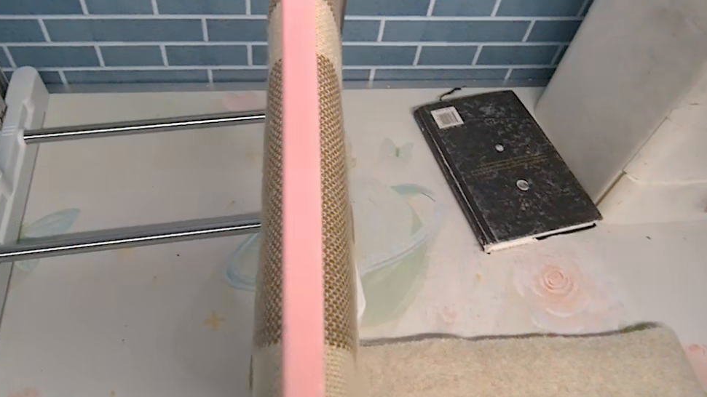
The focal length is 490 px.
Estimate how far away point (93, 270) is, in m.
0.529
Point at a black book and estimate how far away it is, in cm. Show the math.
Position in the image: (521, 198)
Opposite edges: (470, 96), (544, 236)
Apparent size = sqrt((544 - 470)^2 + (236 - 96)^2) = 158 px
Actual size: about 20.8 cm
Distance from the camera = focal length * actual size / apparent size = 490 * 20.8 / 158 = 64.5 cm
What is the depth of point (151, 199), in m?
0.585
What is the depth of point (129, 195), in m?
0.586
